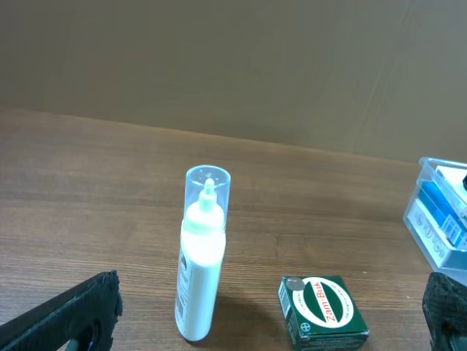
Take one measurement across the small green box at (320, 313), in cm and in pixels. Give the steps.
Physical span ≈ 6.7 cm
Opposite edges: (283, 313), (359, 313)
Span in the image = 359 - 283 = 76 px
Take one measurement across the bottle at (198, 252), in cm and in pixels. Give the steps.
Physical span ≈ 2.9 cm
Opposite edges: (180, 251), (222, 255)
Span in the image = √((222 - 180)² + (255 - 251)²) = 42 px
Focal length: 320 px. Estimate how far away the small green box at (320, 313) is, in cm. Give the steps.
Depth = focal length · physical span / span in the image = 320 · 6.7 / 76 = 28.2 cm
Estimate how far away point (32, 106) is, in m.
0.549
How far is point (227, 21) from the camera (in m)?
0.512
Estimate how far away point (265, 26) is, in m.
0.521
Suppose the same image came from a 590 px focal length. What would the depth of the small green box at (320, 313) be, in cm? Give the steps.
Depth = focal length · physical span / span in the image = 590 · 6.7 / 76 = 52.0 cm
